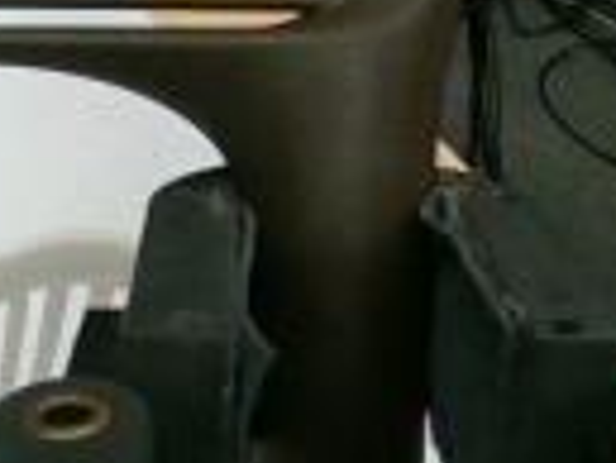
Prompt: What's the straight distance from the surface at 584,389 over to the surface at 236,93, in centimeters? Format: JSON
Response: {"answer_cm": 3.7}

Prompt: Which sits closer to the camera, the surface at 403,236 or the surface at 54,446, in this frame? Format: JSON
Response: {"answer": "surface at 54,446"}

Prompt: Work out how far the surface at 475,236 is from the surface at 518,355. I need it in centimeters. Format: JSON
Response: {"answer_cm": 1.7}

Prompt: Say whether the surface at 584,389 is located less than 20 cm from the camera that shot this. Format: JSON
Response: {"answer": true}

